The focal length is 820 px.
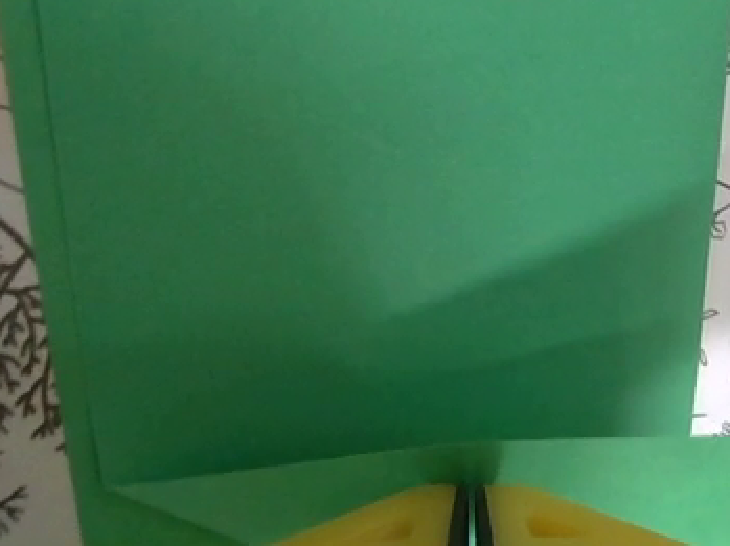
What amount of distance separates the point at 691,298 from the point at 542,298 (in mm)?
35

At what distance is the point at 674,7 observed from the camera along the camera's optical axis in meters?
0.109

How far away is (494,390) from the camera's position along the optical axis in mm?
109

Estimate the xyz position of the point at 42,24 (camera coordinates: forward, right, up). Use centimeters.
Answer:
(6.9, -2.6, 2.0)

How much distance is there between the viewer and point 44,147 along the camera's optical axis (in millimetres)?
72

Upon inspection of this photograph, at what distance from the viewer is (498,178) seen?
0.099 m

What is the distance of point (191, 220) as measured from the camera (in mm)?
80

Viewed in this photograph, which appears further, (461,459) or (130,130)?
(461,459)

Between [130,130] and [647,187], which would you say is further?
[647,187]

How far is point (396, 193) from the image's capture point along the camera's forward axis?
0.092m

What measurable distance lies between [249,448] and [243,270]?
0.066ft

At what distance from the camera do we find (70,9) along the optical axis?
2.73 inches

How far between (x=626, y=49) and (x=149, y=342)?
0.233 feet

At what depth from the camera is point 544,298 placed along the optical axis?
110mm

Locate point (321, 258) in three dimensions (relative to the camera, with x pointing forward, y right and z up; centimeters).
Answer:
(8.9, -0.5, 0.2)

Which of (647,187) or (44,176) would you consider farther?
(647,187)

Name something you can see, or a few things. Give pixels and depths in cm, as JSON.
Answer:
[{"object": "paper", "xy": [377, 95], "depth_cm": 8.7}]
